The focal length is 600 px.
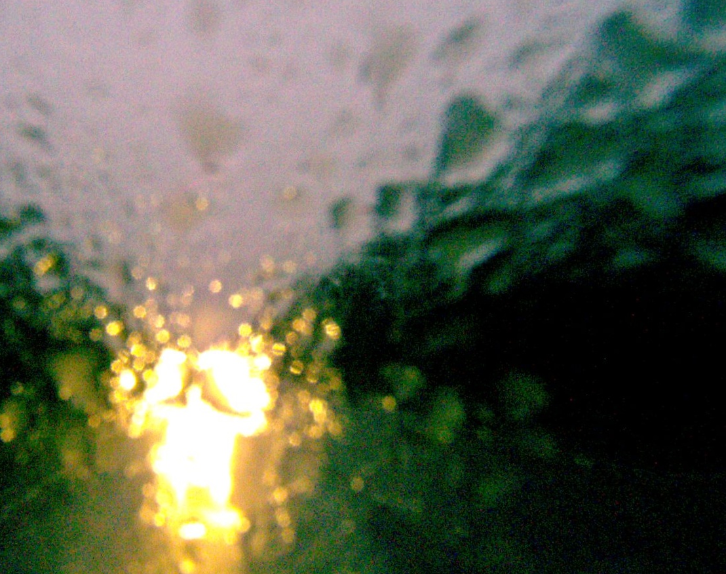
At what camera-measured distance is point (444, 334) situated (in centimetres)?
2764

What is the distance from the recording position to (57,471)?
8.27 metres

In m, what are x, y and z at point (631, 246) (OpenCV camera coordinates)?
(6.52, -0.88, 17.76)

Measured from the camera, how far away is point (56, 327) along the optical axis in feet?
89.4

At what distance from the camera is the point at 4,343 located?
78.9 feet

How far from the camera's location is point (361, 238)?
4060 cm

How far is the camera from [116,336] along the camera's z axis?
59.4 m

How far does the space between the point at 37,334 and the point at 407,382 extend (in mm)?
18706

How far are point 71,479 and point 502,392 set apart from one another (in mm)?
15047

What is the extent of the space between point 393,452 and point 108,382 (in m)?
33.9

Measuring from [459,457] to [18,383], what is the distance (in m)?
18.8

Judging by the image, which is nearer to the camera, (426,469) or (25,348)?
(426,469)

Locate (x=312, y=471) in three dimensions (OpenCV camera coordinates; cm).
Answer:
(-71, 276, 888)

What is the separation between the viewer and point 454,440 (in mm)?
12385

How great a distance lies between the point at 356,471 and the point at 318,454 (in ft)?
5.68

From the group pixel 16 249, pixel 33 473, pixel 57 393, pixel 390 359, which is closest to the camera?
pixel 33 473

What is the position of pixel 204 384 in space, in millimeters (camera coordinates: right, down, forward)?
(-5770, 3503, 21313)

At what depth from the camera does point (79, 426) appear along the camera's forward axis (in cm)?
1446

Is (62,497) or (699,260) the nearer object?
(62,497)

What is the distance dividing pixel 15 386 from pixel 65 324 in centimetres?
699

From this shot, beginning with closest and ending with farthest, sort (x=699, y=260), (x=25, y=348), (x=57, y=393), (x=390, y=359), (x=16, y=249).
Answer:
(x=699, y=260), (x=25, y=348), (x=57, y=393), (x=390, y=359), (x=16, y=249)

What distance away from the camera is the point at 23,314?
24326 millimetres

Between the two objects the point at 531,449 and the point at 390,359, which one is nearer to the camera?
the point at 531,449
